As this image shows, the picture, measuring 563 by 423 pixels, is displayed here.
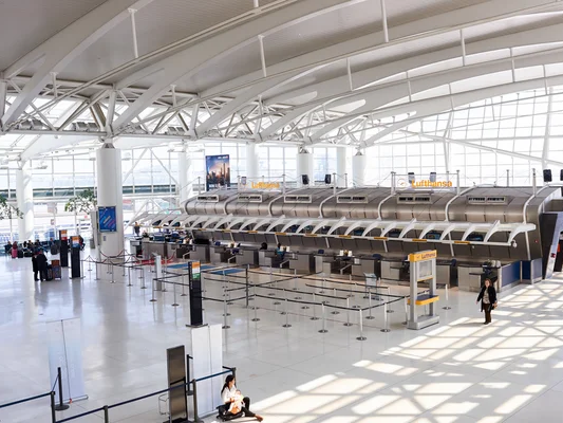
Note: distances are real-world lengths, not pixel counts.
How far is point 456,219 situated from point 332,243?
5.92 m

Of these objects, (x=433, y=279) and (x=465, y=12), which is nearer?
(x=433, y=279)

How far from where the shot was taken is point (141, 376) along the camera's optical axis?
11.7m

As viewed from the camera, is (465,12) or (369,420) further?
(465,12)

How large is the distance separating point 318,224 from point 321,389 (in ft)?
50.3

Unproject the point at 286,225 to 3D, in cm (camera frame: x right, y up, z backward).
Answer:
(23, -63, -2619)

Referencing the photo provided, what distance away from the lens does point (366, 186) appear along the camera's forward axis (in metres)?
28.7

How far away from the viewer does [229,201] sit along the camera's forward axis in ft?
107

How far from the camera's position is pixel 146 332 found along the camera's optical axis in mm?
15277

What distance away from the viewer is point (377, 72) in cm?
2774

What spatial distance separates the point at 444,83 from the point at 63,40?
18358mm

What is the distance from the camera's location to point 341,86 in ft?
97.4

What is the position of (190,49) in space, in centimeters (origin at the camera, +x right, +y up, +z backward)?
(-325, 581, -2138)

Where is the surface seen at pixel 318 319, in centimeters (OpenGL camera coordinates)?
(100, -293, -1610)

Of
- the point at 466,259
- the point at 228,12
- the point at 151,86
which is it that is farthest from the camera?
the point at 151,86

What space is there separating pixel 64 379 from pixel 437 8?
16.0 m

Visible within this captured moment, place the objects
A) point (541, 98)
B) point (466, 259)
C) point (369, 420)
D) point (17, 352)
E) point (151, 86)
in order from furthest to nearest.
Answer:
1. point (541, 98)
2. point (151, 86)
3. point (466, 259)
4. point (17, 352)
5. point (369, 420)

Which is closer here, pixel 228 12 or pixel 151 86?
pixel 228 12

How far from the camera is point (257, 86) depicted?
2806 cm

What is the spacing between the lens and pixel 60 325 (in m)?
10.4

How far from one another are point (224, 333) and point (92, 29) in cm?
931

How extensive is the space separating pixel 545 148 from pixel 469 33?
73.9 feet

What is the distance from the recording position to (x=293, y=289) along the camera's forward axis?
68.8ft
